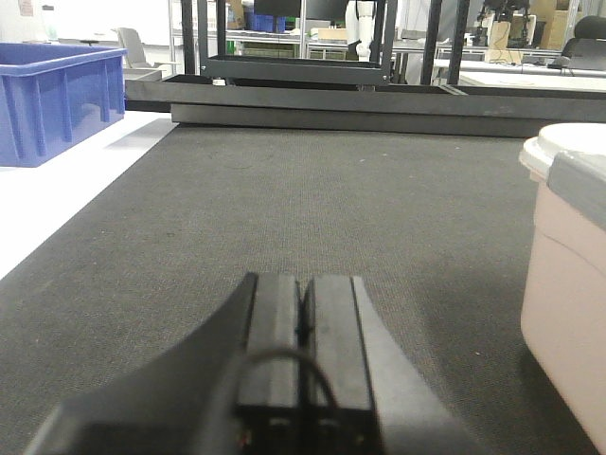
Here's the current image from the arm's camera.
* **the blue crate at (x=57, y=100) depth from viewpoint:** 77.8 centimetres
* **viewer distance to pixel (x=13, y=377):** 28.9 centimetres
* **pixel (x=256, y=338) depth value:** 8.5 centimetres
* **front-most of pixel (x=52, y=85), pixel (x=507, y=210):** pixel (x=507, y=210)
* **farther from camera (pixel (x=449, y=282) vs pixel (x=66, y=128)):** pixel (x=66, y=128)
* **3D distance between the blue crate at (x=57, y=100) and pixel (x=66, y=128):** 4.8 centimetres
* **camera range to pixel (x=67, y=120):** 79.7 centimetres
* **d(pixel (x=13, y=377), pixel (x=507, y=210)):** 54.9 centimetres
